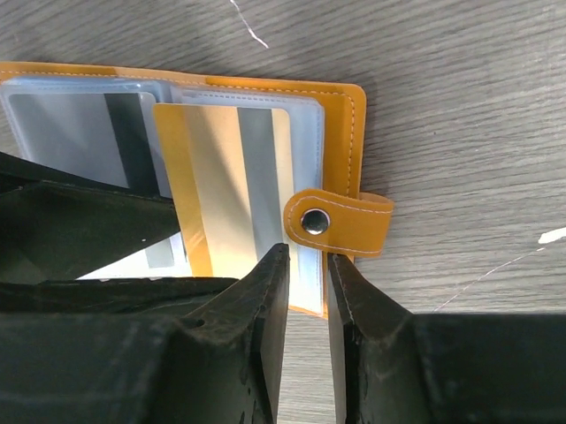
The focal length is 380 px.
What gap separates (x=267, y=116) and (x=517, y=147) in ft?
0.28

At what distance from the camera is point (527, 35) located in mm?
105

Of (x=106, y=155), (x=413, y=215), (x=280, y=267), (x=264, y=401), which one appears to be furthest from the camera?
(x=106, y=155)

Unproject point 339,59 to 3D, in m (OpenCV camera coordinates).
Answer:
(0.019, -0.051, 0.127)

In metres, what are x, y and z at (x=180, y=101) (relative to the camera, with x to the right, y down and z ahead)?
(-0.038, -0.042, 0.147)

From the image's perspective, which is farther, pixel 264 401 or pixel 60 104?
pixel 60 104

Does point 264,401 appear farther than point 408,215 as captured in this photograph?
No

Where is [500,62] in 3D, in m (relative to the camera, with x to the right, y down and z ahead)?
(0.066, -0.046, 0.110)

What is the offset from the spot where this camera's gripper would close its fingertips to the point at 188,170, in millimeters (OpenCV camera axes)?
(-46, -34, 6)

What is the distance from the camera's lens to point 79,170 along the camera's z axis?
17.3 centimetres

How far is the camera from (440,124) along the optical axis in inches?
4.93

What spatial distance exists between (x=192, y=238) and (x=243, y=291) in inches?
3.09

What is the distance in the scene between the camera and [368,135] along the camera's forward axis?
13.6 centimetres

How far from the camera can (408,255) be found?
153mm

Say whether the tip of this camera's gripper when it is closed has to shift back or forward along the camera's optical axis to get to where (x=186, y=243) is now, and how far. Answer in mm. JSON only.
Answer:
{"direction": "forward", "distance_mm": 24}

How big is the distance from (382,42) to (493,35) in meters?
0.03

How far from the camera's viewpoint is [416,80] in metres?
0.12

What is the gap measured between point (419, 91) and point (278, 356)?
9.7cm

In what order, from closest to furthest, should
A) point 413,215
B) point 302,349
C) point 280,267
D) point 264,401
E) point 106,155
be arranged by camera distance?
point 264,401, point 280,267, point 413,215, point 106,155, point 302,349

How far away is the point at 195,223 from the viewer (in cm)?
16.6

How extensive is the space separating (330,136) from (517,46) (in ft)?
0.21

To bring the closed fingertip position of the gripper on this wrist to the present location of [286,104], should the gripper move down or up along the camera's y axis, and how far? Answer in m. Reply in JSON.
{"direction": "up", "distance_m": 0.054}

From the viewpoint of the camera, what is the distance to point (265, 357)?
0.09 meters

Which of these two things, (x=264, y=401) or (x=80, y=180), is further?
(x=80, y=180)

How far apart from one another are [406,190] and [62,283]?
113 mm

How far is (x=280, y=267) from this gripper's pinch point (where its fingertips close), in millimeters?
28

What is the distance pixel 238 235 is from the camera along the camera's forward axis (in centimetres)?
16.3
